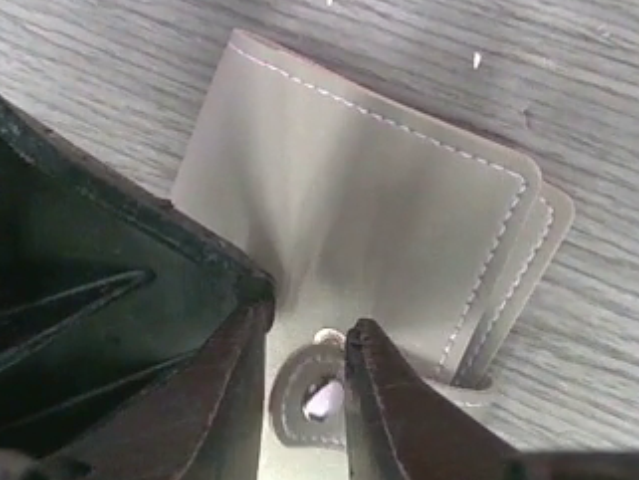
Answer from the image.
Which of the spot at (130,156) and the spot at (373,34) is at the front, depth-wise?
the spot at (373,34)
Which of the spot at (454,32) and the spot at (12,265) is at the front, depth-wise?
the spot at (12,265)
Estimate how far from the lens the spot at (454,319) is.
15 cm
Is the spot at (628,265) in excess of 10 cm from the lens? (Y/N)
Y
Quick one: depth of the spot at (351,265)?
16 cm
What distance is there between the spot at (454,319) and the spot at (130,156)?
9 cm
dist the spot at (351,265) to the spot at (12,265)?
7 cm
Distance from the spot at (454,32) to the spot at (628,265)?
6 cm
